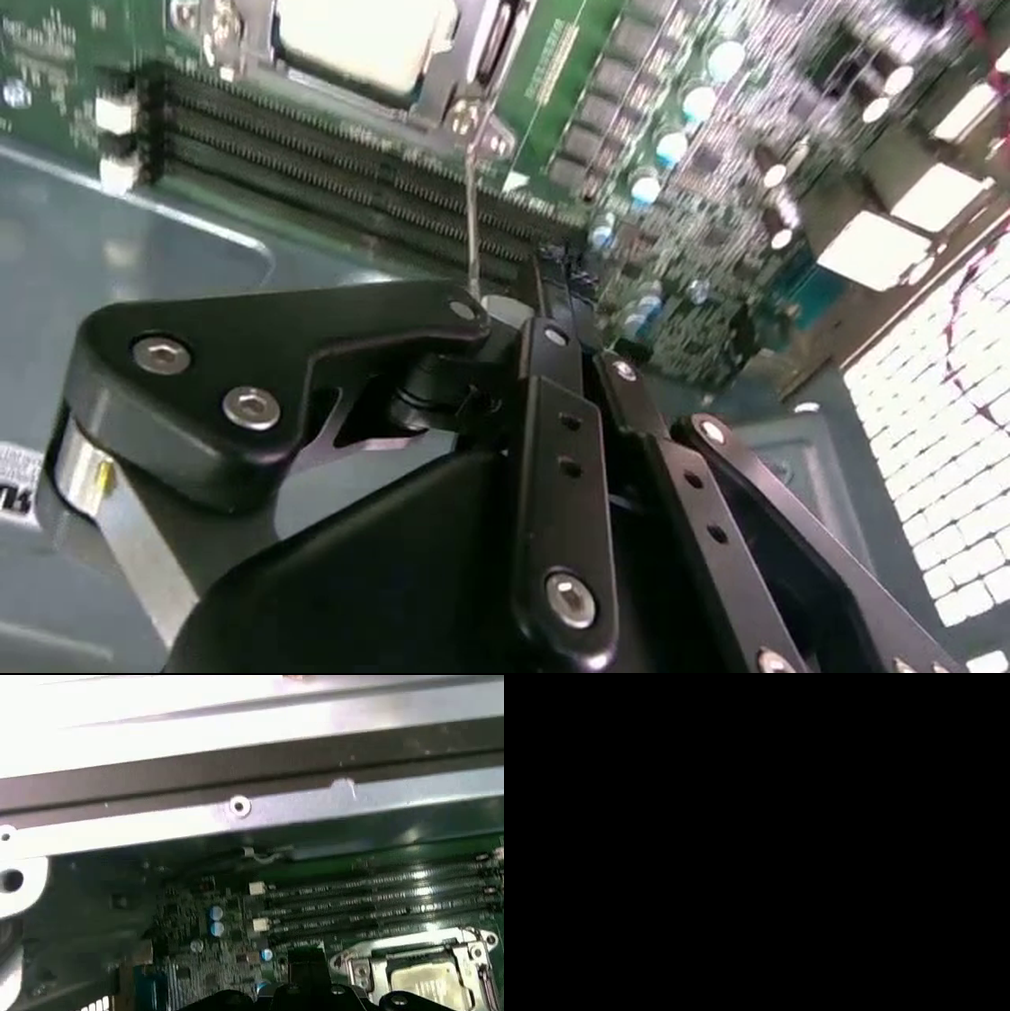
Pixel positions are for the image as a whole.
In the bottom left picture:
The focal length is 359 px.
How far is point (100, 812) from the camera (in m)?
0.08
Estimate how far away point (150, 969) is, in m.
0.21
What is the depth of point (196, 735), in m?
0.26
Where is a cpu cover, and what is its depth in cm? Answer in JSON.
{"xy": [413, 941], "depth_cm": 21.2}
